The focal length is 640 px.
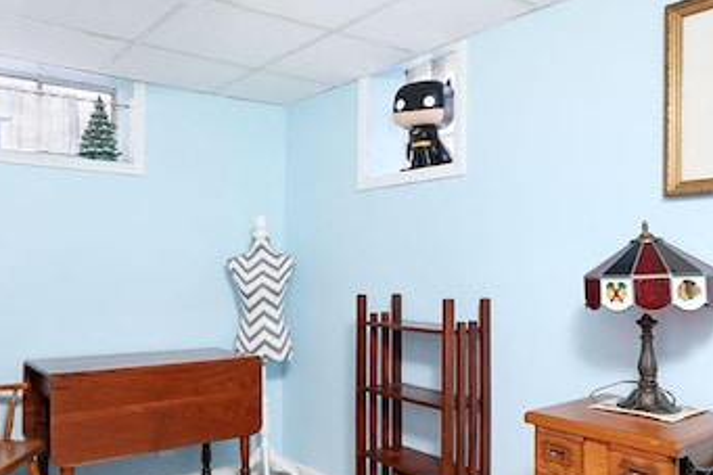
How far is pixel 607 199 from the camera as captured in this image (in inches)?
88.3

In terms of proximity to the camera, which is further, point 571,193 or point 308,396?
point 308,396

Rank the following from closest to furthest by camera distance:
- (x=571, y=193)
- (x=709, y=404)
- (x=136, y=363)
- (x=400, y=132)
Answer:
(x=709, y=404) → (x=571, y=193) → (x=136, y=363) → (x=400, y=132)

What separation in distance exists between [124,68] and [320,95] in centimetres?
105

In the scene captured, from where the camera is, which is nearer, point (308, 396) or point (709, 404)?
point (709, 404)

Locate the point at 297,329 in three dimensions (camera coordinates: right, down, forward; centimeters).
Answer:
(-34, 53, 364)

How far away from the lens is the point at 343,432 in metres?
3.29

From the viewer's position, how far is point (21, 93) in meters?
3.07

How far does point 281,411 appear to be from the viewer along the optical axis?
3688 millimetres

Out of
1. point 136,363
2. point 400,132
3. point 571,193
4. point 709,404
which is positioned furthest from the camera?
point 400,132

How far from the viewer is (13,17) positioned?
95.5 inches

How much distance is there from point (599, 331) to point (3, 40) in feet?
8.58

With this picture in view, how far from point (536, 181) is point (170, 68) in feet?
5.82

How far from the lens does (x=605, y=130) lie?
2.26 meters

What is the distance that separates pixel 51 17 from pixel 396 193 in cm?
162

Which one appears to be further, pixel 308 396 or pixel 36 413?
pixel 308 396

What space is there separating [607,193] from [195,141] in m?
2.16

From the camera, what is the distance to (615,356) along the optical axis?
2177mm

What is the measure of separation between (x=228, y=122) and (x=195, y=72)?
0.51 meters

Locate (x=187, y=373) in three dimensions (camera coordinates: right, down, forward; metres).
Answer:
(-0.77, 0.62, 2.82)

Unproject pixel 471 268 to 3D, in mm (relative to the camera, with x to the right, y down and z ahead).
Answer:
(471, 136, 2690)

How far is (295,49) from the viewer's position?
2.84 metres

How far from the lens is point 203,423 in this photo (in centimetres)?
284
